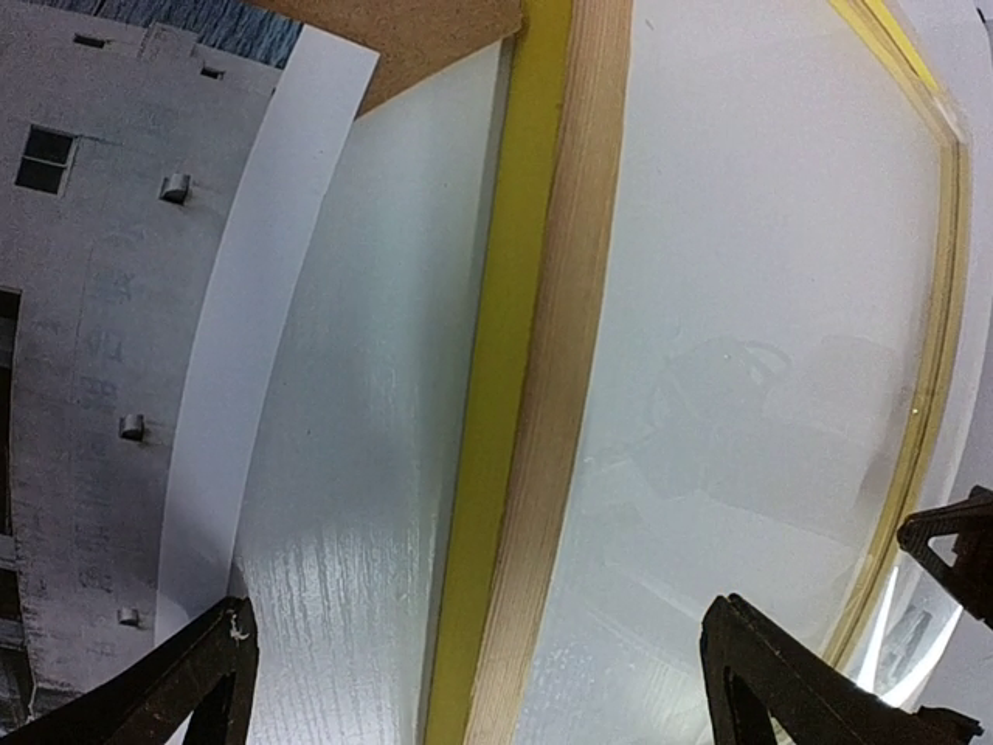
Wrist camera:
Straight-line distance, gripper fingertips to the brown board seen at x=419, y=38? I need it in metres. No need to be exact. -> Estimated at 0.11 m.
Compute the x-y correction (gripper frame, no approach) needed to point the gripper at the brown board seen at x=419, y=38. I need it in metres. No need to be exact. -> It's 0.01 m left and 0.11 m up.
